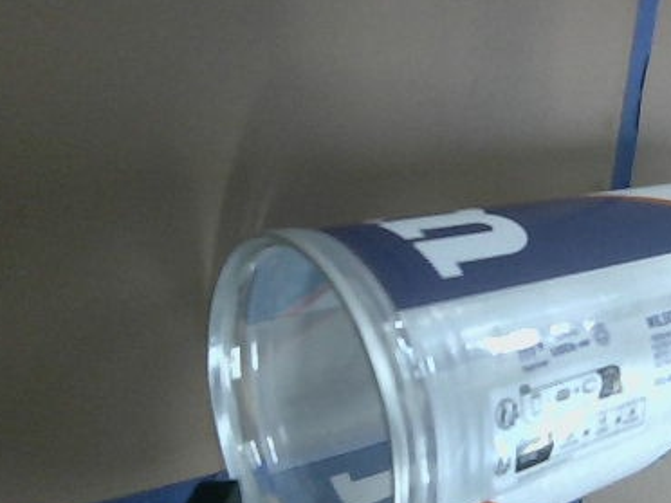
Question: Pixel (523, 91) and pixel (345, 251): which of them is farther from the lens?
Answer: Pixel (523, 91).

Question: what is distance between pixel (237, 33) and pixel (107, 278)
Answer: Approximately 0.060 metres.

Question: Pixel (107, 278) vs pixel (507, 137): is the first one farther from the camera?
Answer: No.

